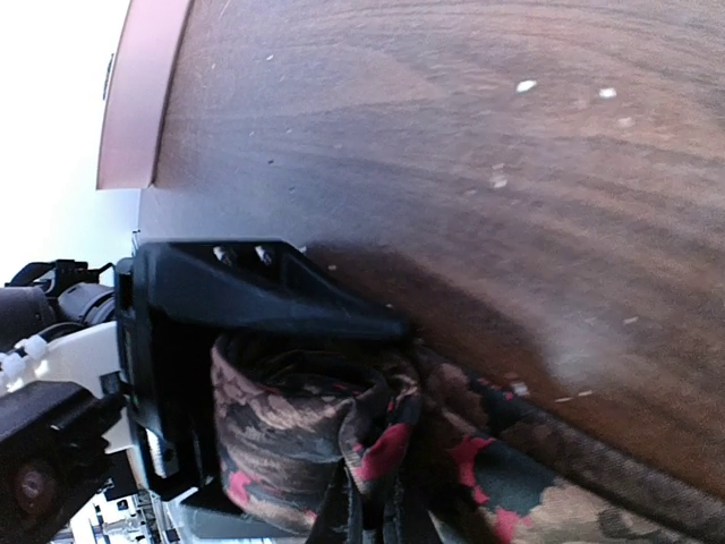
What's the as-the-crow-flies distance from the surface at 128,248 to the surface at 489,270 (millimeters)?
About 768 mm.
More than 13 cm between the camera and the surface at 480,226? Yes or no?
No.
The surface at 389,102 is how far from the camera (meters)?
About 0.119 m.
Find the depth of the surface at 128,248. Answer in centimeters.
About 66.7 cm.
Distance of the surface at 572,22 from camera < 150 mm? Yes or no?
Yes.
